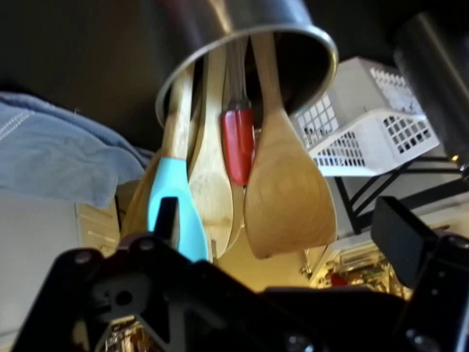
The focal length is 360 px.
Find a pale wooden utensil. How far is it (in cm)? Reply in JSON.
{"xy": [208, 180], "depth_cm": 31.9}
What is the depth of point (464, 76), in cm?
44.1
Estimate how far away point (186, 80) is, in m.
0.276
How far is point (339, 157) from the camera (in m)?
0.713
